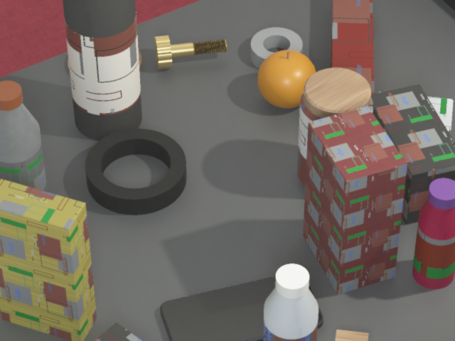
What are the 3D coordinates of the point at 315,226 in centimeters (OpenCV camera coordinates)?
(8.9, 5.7, 156.8)

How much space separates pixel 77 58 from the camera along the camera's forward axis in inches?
64.73

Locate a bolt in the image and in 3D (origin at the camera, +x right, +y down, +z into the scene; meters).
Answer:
[183, 50], at (-0.051, -0.140, 1.792)

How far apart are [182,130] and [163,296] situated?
244 mm

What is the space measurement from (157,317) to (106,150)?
0.225 m

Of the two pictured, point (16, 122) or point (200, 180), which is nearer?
point (16, 122)

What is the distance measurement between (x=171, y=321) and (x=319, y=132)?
0.780 feet

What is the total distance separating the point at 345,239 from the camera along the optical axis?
150.2cm

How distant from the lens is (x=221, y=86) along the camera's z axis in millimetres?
1783

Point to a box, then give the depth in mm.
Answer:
[353,199], 1466 mm

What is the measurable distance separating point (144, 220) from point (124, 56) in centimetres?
17.6

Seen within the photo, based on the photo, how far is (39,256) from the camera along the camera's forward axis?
4.731ft

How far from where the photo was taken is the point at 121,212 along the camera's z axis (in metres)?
1.639

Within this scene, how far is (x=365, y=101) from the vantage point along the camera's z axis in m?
1.578

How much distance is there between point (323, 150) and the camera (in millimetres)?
1480

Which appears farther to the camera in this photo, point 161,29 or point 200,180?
point 161,29

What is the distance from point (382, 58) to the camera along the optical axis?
181.7 centimetres

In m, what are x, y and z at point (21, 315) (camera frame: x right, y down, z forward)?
(-0.202, 0.142, 1.519)

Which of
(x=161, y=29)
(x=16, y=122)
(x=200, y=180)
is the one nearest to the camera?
(x=16, y=122)
